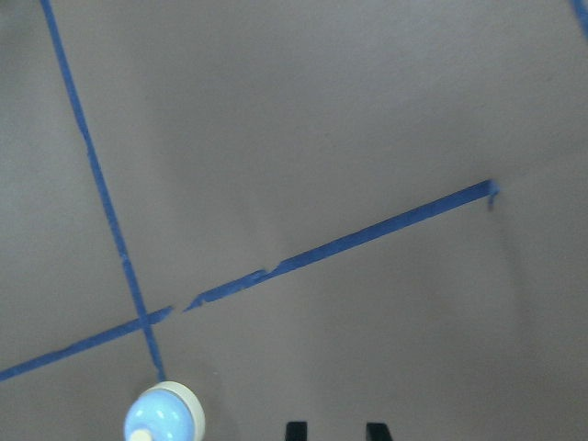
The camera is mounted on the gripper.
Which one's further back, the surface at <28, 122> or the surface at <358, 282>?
the surface at <28, 122>
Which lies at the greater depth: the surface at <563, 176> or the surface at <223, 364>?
the surface at <223, 364>
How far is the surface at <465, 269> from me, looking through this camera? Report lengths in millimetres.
300 millimeters
